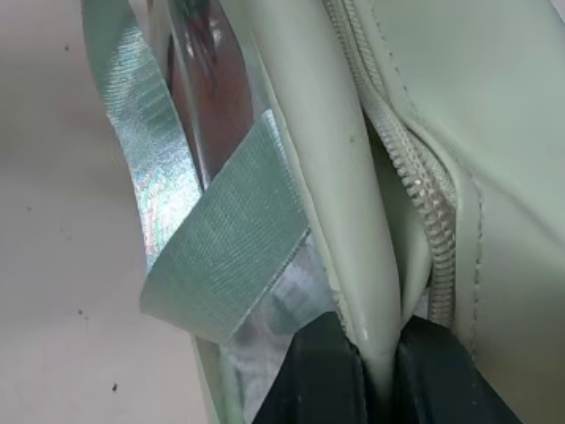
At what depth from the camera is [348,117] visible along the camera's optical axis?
0.088 m

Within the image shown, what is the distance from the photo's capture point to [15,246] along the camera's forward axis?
26.1 cm

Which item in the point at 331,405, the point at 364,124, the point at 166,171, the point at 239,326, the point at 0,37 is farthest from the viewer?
the point at 0,37

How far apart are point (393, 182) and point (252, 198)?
1.05 inches

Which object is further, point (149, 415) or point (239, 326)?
point (149, 415)

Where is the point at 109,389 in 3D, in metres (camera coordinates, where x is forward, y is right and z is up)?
(0.226, -0.063, -0.065)

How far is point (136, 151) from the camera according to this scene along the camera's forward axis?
205 mm

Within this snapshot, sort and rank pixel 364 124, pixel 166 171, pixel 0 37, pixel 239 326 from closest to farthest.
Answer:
pixel 364 124 → pixel 239 326 → pixel 166 171 → pixel 0 37

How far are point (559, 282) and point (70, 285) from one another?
206 mm

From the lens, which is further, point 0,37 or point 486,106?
point 0,37

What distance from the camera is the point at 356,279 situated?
0.080m

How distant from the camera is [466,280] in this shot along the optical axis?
87mm

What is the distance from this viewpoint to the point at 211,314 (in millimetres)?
135

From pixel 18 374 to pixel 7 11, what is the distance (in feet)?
0.678

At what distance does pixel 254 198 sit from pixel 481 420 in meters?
0.055

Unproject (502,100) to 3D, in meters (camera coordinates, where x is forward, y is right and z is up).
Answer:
(0.099, 0.035, 0.018)

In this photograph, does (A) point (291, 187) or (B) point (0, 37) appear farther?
(B) point (0, 37)

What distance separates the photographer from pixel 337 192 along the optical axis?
0.084 meters

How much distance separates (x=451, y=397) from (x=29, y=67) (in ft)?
0.998

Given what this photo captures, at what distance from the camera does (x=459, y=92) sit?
99mm

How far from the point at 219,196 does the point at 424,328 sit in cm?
4.8

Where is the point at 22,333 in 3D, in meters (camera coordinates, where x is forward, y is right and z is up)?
(0.240, -0.100, -0.047)

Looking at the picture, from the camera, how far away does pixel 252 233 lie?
11.2 centimetres
